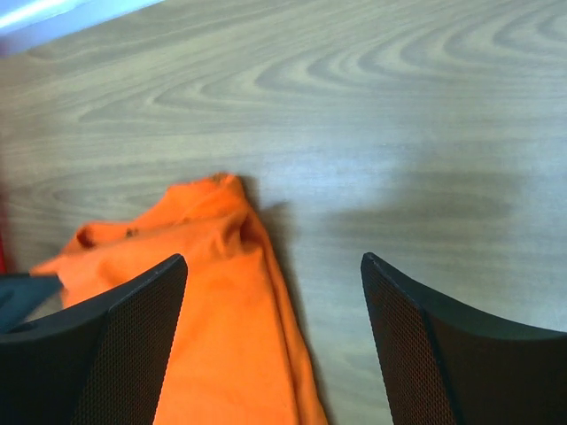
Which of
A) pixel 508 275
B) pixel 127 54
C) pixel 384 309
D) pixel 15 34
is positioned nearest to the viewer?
pixel 384 309

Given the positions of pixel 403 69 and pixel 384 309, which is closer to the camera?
pixel 384 309

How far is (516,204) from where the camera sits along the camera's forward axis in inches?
6.18

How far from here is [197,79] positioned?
0.766 feet

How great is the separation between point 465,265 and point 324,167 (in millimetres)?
89

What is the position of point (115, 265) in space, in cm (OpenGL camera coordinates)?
(-13.0, -3.9, -26.4)

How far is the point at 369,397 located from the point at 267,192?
5.57 inches

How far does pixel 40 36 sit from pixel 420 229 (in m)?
0.360

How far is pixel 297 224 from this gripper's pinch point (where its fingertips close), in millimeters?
68

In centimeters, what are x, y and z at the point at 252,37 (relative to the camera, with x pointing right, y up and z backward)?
(-2.0, 10.6, -20.8)

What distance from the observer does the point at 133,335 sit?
9.7 centimetres

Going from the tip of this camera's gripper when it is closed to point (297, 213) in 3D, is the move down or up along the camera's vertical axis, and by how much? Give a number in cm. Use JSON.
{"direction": "up", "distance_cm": 2.0}

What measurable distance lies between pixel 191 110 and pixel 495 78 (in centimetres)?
18.1

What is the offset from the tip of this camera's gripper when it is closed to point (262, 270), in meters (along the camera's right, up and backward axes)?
(-0.009, -0.016, -0.070)

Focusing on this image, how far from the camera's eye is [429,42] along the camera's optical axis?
6.41 inches

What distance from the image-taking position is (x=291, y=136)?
0.677ft

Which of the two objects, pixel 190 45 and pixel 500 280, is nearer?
pixel 500 280

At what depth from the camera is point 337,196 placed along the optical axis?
199mm

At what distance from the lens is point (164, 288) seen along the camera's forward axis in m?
0.121

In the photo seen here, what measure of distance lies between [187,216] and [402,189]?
0.141 meters

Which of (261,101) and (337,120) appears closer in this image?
(337,120)

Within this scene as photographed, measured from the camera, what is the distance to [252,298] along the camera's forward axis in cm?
22.8

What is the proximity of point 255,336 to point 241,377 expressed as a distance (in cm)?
3.6

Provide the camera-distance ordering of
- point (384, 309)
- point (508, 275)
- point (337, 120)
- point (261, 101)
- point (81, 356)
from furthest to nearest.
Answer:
point (261, 101), point (337, 120), point (508, 275), point (384, 309), point (81, 356)

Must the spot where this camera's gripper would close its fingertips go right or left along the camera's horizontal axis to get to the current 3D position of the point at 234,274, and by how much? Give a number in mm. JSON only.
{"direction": "left", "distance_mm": 28}

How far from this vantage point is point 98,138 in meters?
0.295

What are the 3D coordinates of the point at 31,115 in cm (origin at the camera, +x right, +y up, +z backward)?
(-25.3, 9.8, -34.1)
